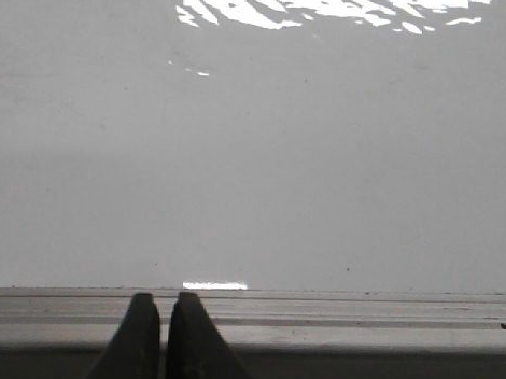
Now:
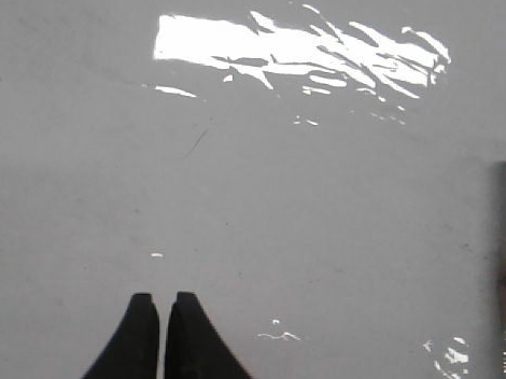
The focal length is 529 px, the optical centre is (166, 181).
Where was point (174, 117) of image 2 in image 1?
out of view
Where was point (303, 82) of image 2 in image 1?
out of view
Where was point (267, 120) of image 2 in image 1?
out of view
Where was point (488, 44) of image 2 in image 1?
out of view
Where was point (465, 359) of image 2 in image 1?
out of view
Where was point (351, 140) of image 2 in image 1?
out of view
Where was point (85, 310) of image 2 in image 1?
[128, 134]
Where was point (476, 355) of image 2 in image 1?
out of view
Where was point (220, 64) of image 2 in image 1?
out of view
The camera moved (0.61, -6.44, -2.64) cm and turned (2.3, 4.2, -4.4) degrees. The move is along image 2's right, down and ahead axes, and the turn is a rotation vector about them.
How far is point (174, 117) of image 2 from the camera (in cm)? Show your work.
Same point in image 1: out of view, so can't triangulate
Depth by eye ≈ 23.4 cm
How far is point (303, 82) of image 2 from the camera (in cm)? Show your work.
Same point in image 1: out of view, so can't triangulate
Depth by eye ≈ 24.0 cm
